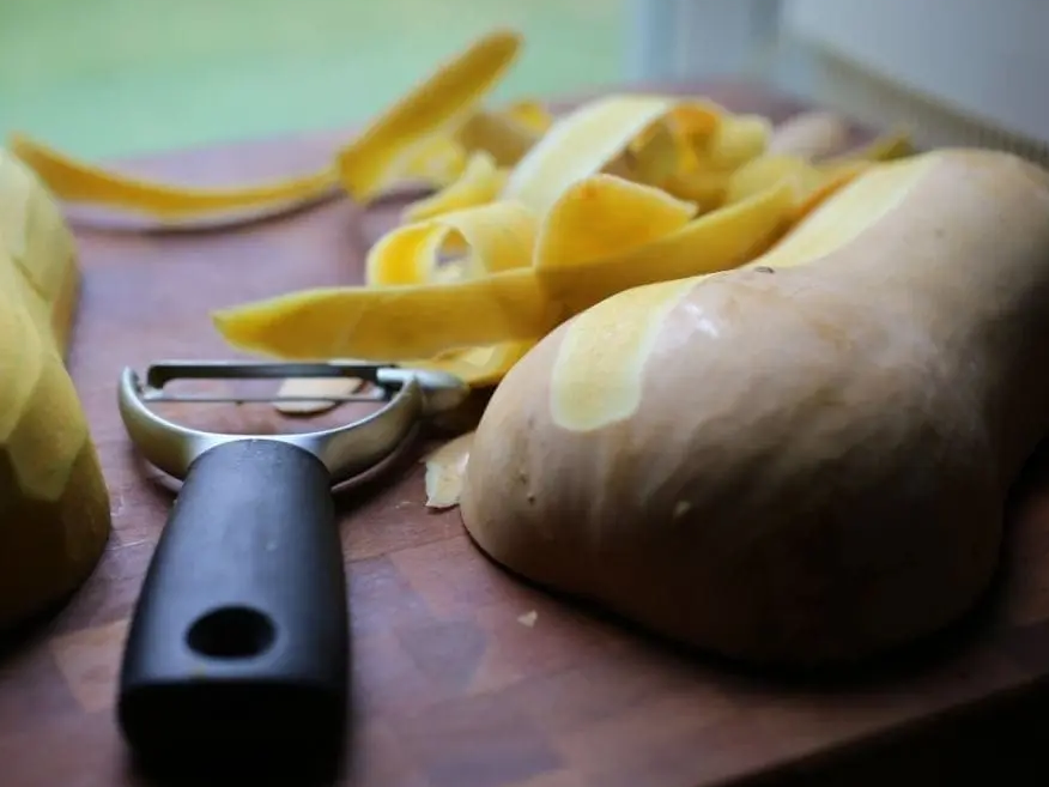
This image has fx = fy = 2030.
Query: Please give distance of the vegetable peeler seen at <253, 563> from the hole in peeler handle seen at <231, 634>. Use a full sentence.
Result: The Euclidean distance from the vegetable peeler seen at <253, 563> to the hole in peeler handle seen at <231, 634> measures 14 millimetres.
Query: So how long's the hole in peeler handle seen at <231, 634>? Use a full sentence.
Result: The real-world length of the hole in peeler handle seen at <231, 634> comes to approximately 15 millimetres.
